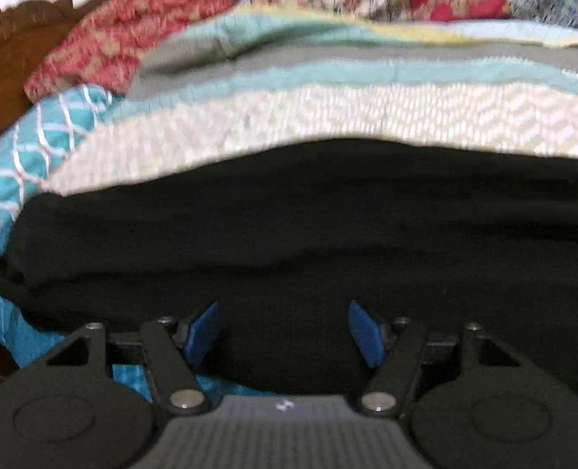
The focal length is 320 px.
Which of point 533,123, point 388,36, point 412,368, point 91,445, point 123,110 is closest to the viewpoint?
point 91,445

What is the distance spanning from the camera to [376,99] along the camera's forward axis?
1.153ft

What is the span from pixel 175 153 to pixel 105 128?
392mm

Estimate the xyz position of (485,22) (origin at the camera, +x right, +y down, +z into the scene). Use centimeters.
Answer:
(37.4, -40.0, 43.3)

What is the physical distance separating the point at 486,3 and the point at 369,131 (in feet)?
1.563

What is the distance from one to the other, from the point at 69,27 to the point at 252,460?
1752 mm

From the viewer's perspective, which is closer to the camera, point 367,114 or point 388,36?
point 367,114

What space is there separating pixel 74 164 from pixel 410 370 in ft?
2.230

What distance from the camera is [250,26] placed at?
579mm

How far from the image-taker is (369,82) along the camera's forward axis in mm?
390

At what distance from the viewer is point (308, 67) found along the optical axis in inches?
19.04

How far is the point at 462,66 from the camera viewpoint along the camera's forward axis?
354 millimetres

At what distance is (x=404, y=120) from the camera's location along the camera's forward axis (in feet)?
1.000

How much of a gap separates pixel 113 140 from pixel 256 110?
1.027 feet

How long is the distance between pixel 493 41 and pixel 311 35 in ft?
1.130

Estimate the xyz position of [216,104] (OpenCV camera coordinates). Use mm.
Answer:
(-116, -209, 482)

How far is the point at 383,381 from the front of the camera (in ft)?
0.203

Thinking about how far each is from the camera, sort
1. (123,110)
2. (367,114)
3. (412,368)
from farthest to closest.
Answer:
1. (123,110)
2. (367,114)
3. (412,368)

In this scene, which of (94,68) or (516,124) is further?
(94,68)

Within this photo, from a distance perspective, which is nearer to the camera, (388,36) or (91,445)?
(91,445)

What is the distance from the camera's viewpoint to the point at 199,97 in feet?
1.752

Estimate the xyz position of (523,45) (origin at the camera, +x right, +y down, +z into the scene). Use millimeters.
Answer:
(393, -313, 365)

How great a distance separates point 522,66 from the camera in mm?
322
